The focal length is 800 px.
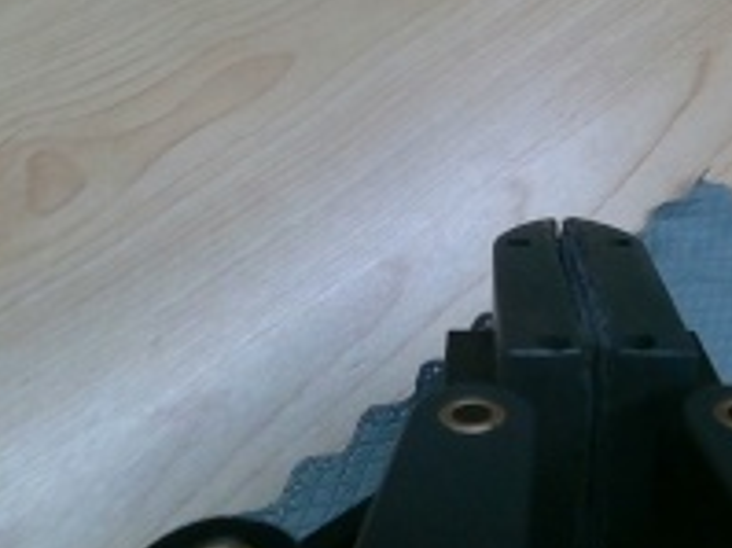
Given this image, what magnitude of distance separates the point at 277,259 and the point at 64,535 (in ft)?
0.20

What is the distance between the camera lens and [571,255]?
109 millimetres

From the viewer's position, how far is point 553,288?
0.09m

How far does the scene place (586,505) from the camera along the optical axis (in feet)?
0.27

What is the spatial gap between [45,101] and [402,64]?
7.9cm

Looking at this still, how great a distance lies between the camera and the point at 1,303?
0.538ft

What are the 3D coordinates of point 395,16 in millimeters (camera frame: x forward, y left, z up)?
(194, -8, 63)

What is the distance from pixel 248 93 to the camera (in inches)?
7.25

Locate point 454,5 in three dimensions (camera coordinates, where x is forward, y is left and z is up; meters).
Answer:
(0.196, -0.022, 0.067)

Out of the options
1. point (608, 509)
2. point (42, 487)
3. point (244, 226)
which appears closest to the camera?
point (608, 509)

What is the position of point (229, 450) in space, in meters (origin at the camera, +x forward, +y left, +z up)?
(0.152, 0.024, -0.032)

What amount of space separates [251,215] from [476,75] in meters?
0.06

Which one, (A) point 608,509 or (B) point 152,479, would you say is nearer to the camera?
(A) point 608,509

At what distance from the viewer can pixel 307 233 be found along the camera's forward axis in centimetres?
17.0

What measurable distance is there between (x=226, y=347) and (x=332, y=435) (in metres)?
0.03

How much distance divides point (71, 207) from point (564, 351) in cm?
12.3

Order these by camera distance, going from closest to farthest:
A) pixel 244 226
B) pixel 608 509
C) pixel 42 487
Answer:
pixel 608 509
pixel 42 487
pixel 244 226

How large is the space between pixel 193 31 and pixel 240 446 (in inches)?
3.85

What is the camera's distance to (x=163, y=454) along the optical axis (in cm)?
15.2

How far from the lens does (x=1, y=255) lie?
0.551ft

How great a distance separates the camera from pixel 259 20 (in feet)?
0.63

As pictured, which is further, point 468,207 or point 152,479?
point 468,207
